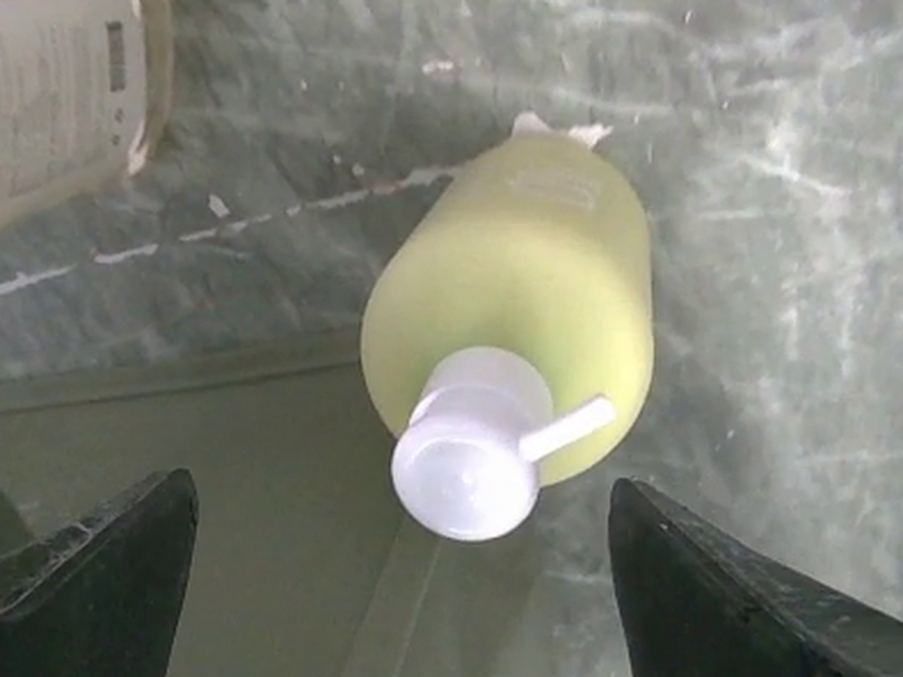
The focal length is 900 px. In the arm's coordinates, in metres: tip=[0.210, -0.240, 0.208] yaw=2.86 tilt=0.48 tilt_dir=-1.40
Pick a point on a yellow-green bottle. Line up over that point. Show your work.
Yellow-green bottle: at (508, 321)
Going straight down, the gripper lands at: (462, 383)
Gap right in the image: about 0.005 m
Gap up in the image: about 0.002 m
Image right, in the arm's axes = (cos(yaw), sin(yaw)) = (cos(2.86), sin(2.86)) = (-0.961, 0.278)
Image up, in the arm's axes = (-sin(yaw), cos(yaw)) = (-0.278, -0.961)
Move = gap right * image right + gap up * image up = 0.005 * (-0.961, 0.278) + 0.002 * (-0.278, -0.961) = (-0.005, -0.001) m
Target = tip + move = (0.210, -0.240) + (-0.005, -0.001) = (0.205, -0.241) m
Length of the move = sqrt((-0.005)^2 + (-0.001)^2) = 0.005 m
Lined up before the move (within 0.02 m)? 0.005 < 0.02, so yes
